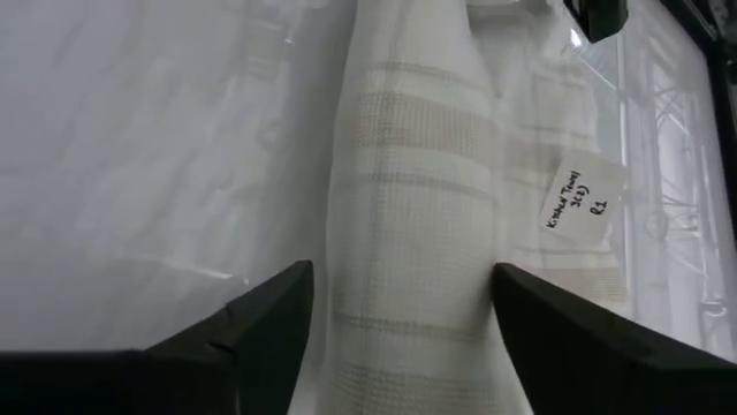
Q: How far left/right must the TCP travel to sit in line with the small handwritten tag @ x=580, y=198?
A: Right by 4.1 inches
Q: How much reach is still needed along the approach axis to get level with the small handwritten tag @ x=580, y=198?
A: 3.9 inches
